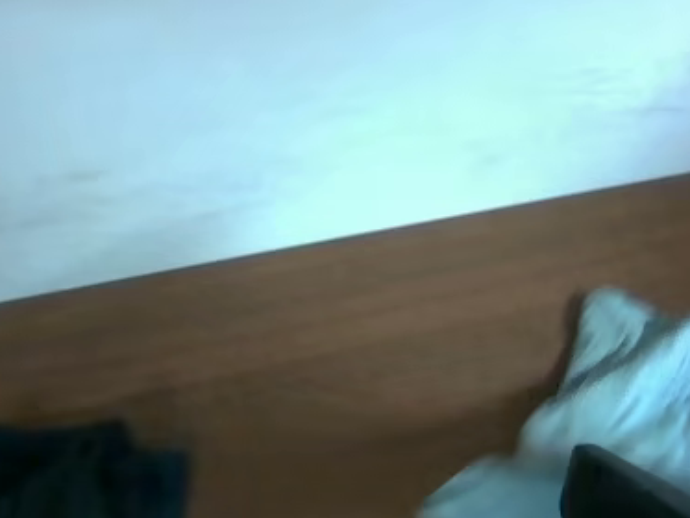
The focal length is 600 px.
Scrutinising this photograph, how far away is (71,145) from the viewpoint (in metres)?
0.515

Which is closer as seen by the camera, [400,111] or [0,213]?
[0,213]

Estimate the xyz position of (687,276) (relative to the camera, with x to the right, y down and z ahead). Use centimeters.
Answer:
(41.2, 2.2, 77.5)

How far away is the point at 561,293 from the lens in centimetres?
73.8

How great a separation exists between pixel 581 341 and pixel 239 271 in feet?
1.291

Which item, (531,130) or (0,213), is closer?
(0,213)

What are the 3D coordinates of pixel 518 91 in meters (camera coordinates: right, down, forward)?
(0.180, -0.175, 0.655)

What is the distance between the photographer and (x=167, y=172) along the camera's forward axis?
577 millimetres

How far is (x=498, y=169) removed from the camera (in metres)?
0.749

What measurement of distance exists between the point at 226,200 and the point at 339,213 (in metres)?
0.143

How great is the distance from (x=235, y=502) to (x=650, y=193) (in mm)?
676

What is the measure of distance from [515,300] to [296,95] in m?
0.353

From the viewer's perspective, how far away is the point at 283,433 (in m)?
0.589

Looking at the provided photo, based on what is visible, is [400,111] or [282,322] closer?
[400,111]

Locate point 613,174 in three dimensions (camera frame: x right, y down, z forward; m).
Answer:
(0.352, -0.111, 0.838)

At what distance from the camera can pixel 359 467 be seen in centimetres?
57.9

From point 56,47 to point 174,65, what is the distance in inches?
3.69

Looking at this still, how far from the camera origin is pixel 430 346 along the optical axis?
671mm

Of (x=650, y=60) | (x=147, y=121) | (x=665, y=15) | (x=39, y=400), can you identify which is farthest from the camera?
(x=650, y=60)

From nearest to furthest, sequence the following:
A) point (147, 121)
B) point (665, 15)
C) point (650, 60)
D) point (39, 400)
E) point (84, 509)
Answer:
point (84, 509), point (147, 121), point (39, 400), point (665, 15), point (650, 60)

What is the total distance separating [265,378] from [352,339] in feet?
0.348

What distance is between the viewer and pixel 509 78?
0.636m

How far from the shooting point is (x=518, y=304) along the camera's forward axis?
2.359ft
